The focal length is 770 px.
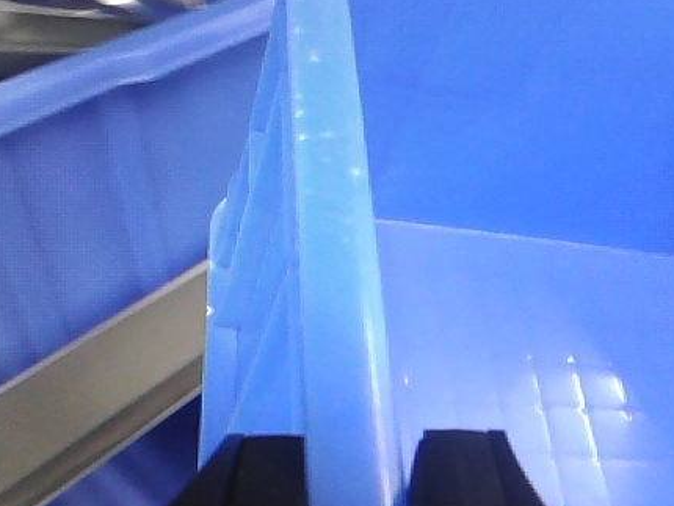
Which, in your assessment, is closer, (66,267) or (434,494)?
(434,494)

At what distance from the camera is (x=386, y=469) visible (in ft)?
0.324

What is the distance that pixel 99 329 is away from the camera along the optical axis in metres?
0.410

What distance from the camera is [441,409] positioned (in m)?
0.311

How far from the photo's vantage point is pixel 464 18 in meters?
0.269

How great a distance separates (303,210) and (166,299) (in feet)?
1.063

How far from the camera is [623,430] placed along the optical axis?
1.088ft

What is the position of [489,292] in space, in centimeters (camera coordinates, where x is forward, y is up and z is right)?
(35.4, -1.8, 7.1)

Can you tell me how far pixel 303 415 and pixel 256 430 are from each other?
0.172ft

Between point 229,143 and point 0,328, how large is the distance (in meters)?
0.142

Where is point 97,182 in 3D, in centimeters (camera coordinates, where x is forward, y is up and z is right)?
(34.5, 3.1, -10.6)

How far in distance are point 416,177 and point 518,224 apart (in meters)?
0.065

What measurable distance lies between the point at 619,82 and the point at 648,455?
0.516 feet

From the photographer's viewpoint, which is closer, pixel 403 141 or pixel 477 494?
pixel 477 494

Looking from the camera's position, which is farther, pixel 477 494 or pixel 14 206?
pixel 14 206

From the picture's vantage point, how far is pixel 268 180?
7.28 inches

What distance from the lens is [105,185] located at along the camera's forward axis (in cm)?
35.0

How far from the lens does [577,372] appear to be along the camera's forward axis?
0.341 meters

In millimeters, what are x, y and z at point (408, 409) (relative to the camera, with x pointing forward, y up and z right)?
(309, -63, 29)

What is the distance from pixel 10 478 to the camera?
15.80 inches

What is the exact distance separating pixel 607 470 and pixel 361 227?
24.5 cm
